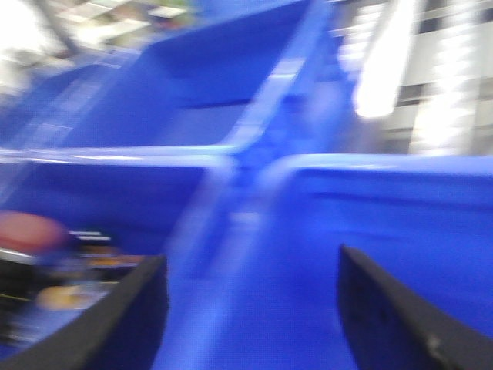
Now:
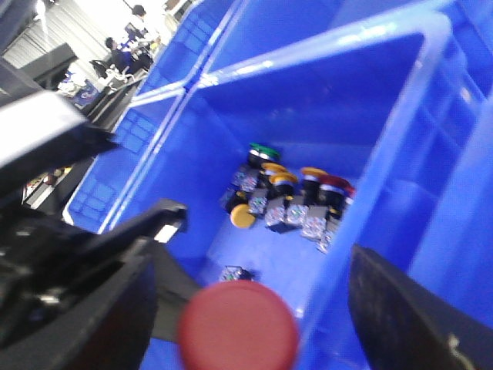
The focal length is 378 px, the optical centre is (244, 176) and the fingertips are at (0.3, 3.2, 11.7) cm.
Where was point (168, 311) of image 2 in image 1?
out of view
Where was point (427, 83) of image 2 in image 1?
[214, 205]
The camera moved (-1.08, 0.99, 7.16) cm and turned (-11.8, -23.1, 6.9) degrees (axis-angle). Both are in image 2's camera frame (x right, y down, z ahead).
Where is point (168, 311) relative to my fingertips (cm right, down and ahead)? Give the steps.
In image 1: out of view, so can't triangulate
Depth by eye ~ 17.5 cm
Right of the camera = (x - centre x) * depth / focal length = (168 - 244) * 17.5 / 378 = -3.5 cm
Down from the camera = (y - centre y) * depth / focal length = (311 - 176) * 17.5 / 378 = 6.2 cm
From the fingertips = (right, down, depth) - fingertips = (-3.5, 6.2, 17.5) - (0.3, 3.2, 11.7) = (-3.8, 3.0, 5.8) cm
Would the fingertips close on that exact spot? no
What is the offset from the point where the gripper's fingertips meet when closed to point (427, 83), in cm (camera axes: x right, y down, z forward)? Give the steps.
In image 1: (214, 205)
Lens distortion: small
Corrected for the turn = (214, 205) rotated by (11.8, 23.1, -6.9) degrees = (370, 119)
Shift in x = 370 - 427 = -57 px
Pixels from centre = 370 - 244 = 126 px
Depth = (focal length * move right - pixels from centre * move ahead) / shift = (378 * (-1.08) - 126 * 7.16) / (-57) = (-408.24 - 902.16) / (-57) = -1310.4 / (-57) = 23.0 cm
Right of the camera = (x - centre x) * depth / focal length = (427 - 244) * 23.0 / 378 = 11.1 cm
Down from the camera = (y - centre y) * depth / focal length = (83 - 176) * 23.0 / 378 = -5.7 cm
From the fingertips = (right, down, depth) - fingertips = (11.1, -5.7, 23.0) - (0.3, 3.2, 11.7) = (10.8, -8.9, 11.3) cm
Would the fingertips close on that exact spot? no
